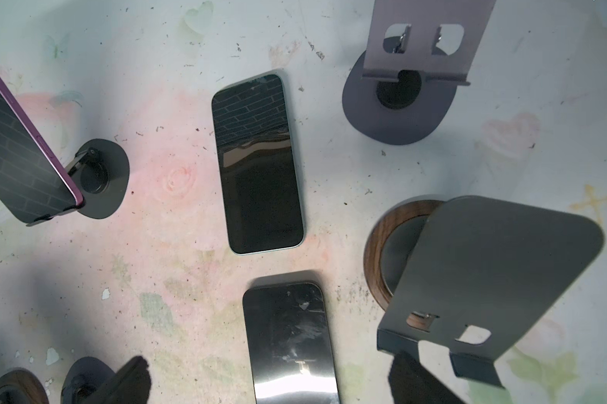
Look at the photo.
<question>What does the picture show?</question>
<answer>It shows phones and phone stands on a worn, pale surface with faded floral patterns, seen from above.</answer>
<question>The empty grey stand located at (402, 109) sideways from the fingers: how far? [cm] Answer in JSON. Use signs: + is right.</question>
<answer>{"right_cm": 11.6}</answer>
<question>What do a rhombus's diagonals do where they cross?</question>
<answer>They bisect each other at right angles.</answer>
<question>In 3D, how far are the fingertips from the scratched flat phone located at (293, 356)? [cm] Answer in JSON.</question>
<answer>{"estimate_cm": 13.7}</answer>
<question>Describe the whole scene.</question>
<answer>Two dark phones lie flat on a pale, worn surface with faded pink and green patterns. Around them are several phone stands, with two empty ones on the right and one on the left holding a device with a pinkish-purple edge. Dark gripper tips show at the bottom edge.</answer>
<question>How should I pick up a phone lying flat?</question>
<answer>Grip it gently by its long side edges, without pressing on the screen.</answer>
